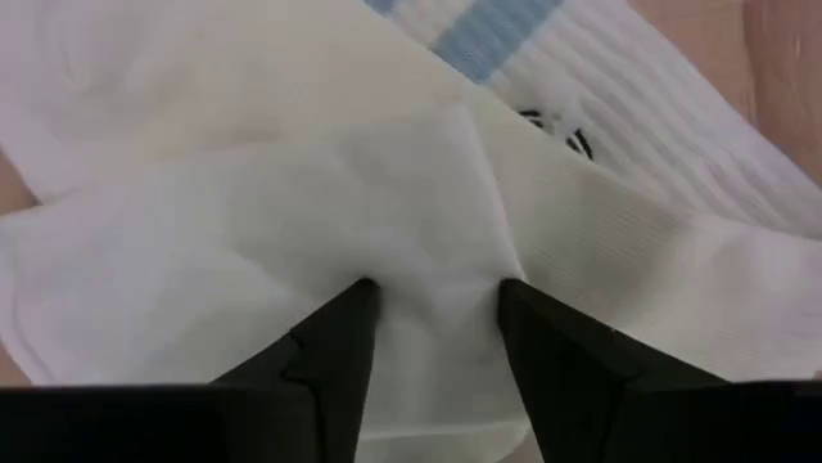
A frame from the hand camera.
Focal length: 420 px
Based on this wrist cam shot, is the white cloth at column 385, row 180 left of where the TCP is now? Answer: Yes
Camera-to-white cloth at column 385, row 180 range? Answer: Maybe 10.1 cm.
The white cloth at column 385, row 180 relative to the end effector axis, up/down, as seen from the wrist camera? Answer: It's 3.2 cm up.
